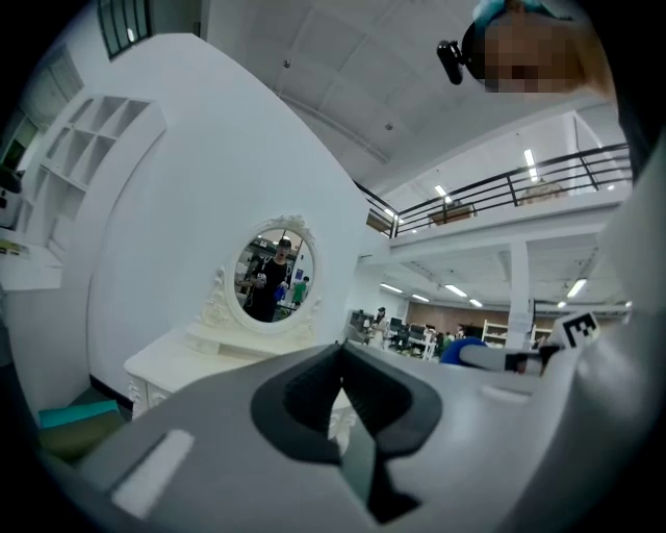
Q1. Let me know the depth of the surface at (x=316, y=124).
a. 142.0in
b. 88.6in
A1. a

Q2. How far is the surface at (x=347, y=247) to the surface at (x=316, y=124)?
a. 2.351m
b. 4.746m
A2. b

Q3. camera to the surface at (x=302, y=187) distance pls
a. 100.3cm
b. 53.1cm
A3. a

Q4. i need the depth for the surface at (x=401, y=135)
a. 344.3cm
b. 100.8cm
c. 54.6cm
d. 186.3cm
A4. a

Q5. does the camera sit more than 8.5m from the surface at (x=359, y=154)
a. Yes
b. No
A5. b

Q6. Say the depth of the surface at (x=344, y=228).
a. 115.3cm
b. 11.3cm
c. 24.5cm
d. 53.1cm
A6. a

